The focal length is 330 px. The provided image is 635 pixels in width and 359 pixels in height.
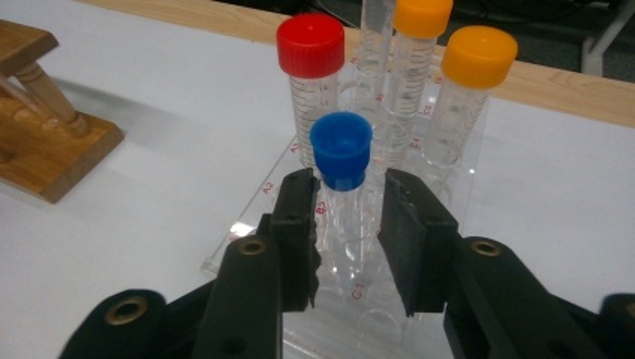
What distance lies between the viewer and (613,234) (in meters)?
0.193

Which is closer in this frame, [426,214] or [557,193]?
[426,214]

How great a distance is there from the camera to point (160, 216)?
209 millimetres

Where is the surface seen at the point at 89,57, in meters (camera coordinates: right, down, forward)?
(-0.227, -0.121, 0.322)

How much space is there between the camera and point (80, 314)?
172 mm

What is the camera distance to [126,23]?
36.2 cm

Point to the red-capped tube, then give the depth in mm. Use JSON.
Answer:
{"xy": [310, 63], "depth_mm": 96}

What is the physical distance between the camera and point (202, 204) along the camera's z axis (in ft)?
0.699

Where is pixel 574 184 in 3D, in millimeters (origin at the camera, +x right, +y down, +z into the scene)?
(172, 4, 215)

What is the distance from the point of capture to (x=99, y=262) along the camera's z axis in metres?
0.190

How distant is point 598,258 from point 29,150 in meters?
0.370

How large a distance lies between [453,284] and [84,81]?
35.2 cm

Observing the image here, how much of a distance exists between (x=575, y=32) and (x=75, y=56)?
1.886 meters

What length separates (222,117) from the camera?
0.866 ft

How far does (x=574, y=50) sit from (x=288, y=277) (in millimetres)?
1795

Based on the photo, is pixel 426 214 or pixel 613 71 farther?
pixel 613 71

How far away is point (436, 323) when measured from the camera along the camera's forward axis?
162 millimetres

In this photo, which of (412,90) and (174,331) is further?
(412,90)

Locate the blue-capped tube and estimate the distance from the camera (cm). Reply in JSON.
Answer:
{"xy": [340, 159], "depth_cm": 6.9}
